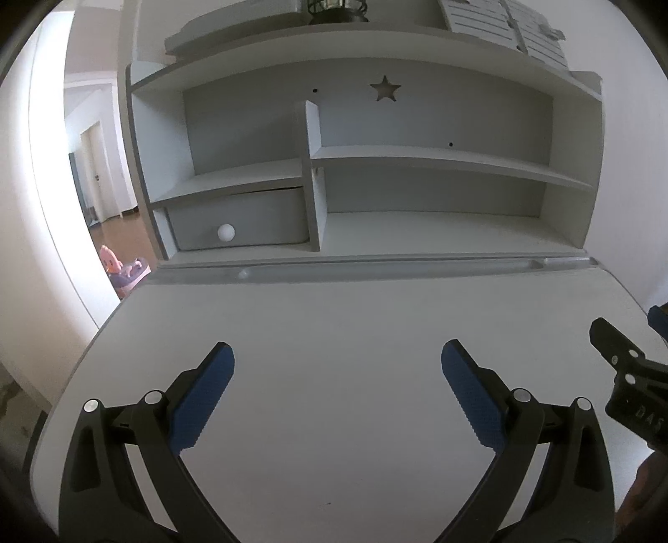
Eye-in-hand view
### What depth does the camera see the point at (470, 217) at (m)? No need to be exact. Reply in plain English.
The camera sees the point at (470, 217) at a depth of 0.41 meters.

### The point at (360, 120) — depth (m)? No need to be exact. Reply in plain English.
The distance from the camera to the point at (360, 120) is 0.37 meters.

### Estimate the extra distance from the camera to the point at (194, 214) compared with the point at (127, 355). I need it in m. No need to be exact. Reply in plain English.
From the viewpoint, the point at (194, 214) is farther than the point at (127, 355) by approximately 0.15 meters.

